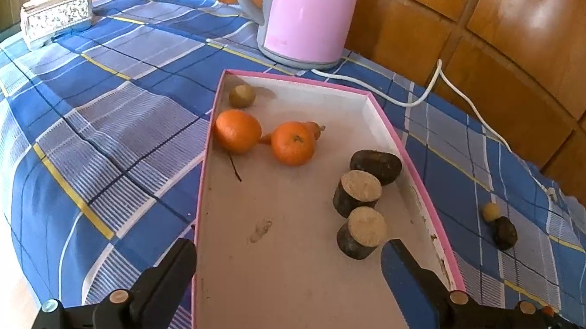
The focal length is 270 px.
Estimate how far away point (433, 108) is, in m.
0.428
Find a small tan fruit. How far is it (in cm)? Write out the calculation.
Position in the image: (242, 95)
Opposite edges: (228, 97), (256, 94)
Size in the image = √((256 − 228)² + (97 − 94)²) = 28 px
Actual size ≈ 3.0 cm
Depth = focal length × actual size / size in the image = 270 × 3.0 / 28 = 28.9 cm
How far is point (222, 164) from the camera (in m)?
0.223
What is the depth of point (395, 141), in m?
0.265
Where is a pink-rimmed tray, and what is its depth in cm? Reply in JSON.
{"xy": [421, 188], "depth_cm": 22.2}
